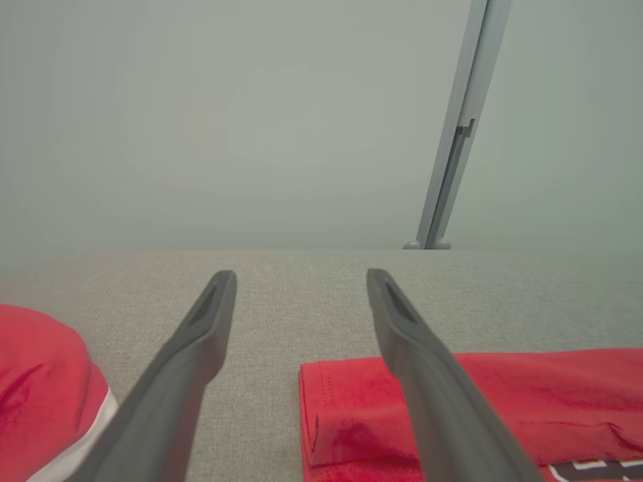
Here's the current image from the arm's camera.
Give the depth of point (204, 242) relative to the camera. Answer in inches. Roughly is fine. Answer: 27
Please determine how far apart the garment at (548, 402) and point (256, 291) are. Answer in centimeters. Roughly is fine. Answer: 24
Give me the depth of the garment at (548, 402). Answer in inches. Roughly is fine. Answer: 8
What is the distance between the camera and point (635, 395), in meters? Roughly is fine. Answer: 0.20
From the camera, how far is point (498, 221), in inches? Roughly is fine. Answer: 30
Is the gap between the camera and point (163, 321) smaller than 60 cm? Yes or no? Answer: Yes.
